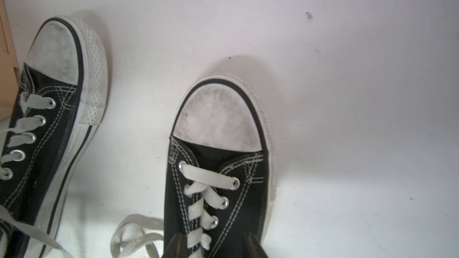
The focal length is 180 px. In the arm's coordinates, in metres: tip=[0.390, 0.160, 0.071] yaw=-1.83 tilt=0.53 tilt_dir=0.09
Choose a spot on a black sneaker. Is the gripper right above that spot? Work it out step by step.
Black sneaker: pixel (220, 180)
Where the gripper would land: (218, 225)
Gap right in the image ~ 0.002 m
Gap up in the image ~ 0.028 m
Image right, in the arm's axes = (cos(yaw), sin(yaw)) = (cos(-1.83), sin(-1.83)) = (-0.256, -0.967)
Image up, in the arm's axes = (-sin(yaw), cos(yaw)) = (0.967, -0.256)
Move = gap right * image right + gap up * image up = 0.002 * (-0.256, -0.967) + 0.028 * (0.967, -0.256) = (0.027, -0.009) m
Target = tip + move = (0.390, 0.160) + (0.027, -0.009) = (0.417, 0.151) m
Length of the move = sqrt(0.027**2 + (-0.009)**2) = 0.028 m
Lined up (within 0.02 m)? 0.028 >= 0.02, so no
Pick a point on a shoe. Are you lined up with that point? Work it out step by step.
Shoe: pixel (59, 109)
Where the gripper would land: (218, 225)
Gap right in the image ~ -0.145 m
Gap up in the image ~ 0.080 m
Image right, in the arm's axes = (cos(yaw), sin(yaw)) = (cos(-1.83), sin(-1.83)) = (-0.256, -0.967)
Image up, in the arm's axes = (-sin(yaw), cos(yaw)) = (0.967, -0.256)
Move = gap right * image right + gap up * image up = -0.145 * (-0.256, -0.967) + 0.080 * (0.967, -0.256) = (0.114, 0.120) m
Target = tip + move = (0.390, 0.160) + (0.114, 0.120) = (0.504, 0.280) m
Length of the move = sqrt(0.114**2 + 0.120**2) = 0.166 m
Lined up (within 0.02 m)? 0.166 >= 0.02, so no
